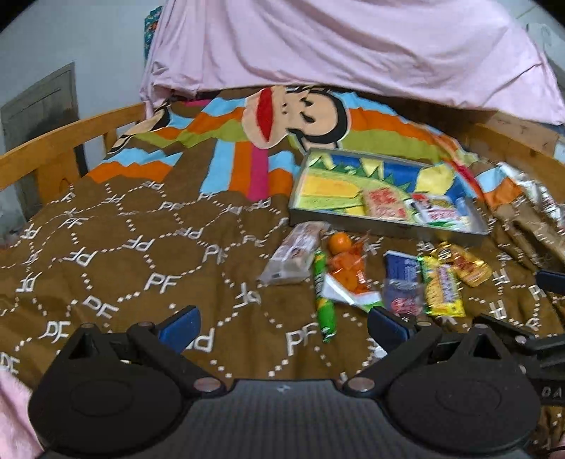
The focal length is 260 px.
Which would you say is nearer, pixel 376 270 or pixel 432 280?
pixel 432 280

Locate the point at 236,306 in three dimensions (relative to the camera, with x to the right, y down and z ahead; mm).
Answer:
(-49, 62, 257)

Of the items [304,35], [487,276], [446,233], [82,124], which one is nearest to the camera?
[487,276]

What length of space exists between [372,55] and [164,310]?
2.794 feet

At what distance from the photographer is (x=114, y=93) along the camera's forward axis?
0.917m

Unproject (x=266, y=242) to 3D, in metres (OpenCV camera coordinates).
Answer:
(-0.025, -0.004, 0.358)

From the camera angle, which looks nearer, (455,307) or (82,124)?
(455,307)

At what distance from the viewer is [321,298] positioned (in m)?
0.271

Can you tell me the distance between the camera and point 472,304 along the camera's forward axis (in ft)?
0.852

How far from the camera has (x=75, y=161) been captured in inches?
16.37

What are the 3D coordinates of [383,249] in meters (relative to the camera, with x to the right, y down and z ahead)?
(0.151, 0.006, 0.380)

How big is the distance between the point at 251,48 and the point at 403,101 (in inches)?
22.35

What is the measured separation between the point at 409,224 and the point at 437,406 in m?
0.375

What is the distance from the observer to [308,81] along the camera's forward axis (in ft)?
2.248

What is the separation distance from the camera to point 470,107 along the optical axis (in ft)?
1.935

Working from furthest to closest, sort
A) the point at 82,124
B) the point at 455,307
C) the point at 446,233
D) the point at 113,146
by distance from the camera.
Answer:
the point at 113,146 → the point at 82,124 → the point at 446,233 → the point at 455,307

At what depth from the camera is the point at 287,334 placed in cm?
23.3

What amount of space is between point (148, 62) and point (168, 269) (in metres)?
0.885

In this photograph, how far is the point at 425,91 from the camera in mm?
625

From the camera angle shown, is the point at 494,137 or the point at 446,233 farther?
the point at 494,137

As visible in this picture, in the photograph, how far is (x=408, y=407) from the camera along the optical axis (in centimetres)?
4.7

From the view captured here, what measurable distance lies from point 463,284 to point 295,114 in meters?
0.563
